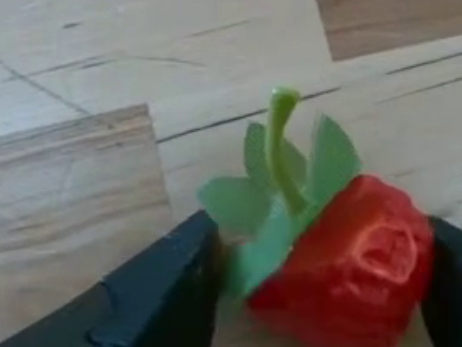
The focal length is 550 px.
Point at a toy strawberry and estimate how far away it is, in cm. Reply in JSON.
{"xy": [329, 273], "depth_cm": 8.5}
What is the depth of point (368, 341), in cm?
8.9
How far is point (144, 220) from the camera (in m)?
0.109
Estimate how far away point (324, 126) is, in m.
0.105
